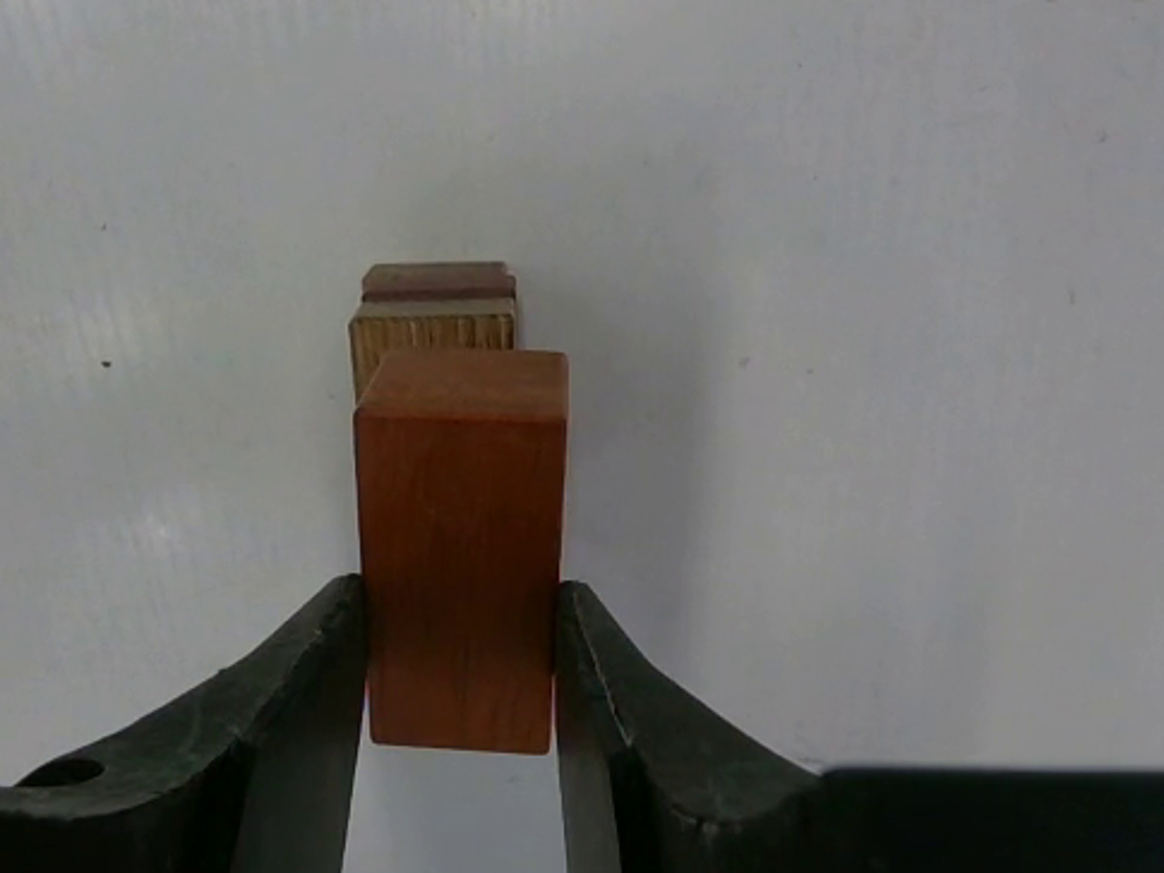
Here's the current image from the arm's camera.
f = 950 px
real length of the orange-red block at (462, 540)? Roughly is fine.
66 millimeters.
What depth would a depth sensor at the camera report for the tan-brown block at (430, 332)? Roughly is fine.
170 millimeters.
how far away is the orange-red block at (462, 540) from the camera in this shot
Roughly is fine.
142 millimeters.
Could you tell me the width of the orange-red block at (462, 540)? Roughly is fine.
30 millimeters.
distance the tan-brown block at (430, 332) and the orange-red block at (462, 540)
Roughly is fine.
46 millimeters.
